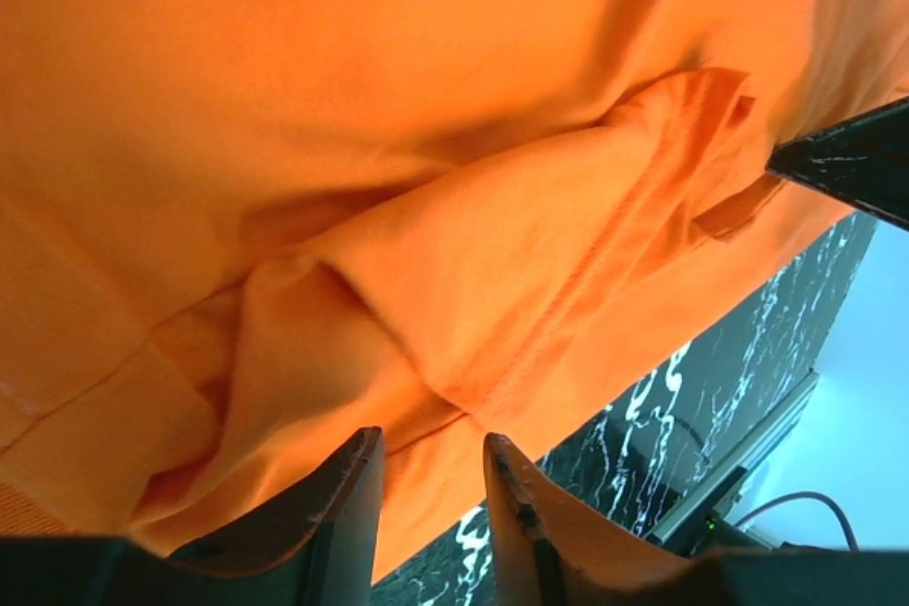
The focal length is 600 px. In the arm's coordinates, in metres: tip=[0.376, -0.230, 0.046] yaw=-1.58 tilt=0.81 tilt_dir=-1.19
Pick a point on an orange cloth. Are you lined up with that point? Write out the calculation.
Orange cloth: at (256, 228)
Going straight down, the gripper lands at: (386, 412)
Error right in the picture ≈ -0.024 m
Error up in the picture ≈ 0.055 m
Picture right, in the arm's axes = (cos(yaw), sin(yaw)) = (cos(-1.58), sin(-1.58)) = (-0.009, -1.000)
Picture up, in the arm's axes = (-sin(yaw), cos(yaw)) = (1.000, -0.009)
Move = error right · picture right + error up · picture up = -0.024 · (-0.009, -1.000) + 0.055 · (1.000, -0.009) = (0.055, 0.024) m
Goal = tip + move = (0.376, -0.230) + (0.055, 0.024) = (0.431, -0.206) m
Distance to move = √(0.055² + 0.024²) = 0.060 m
Lined up (within 0.02 m)? 0.060 ≥ 0.02, so no
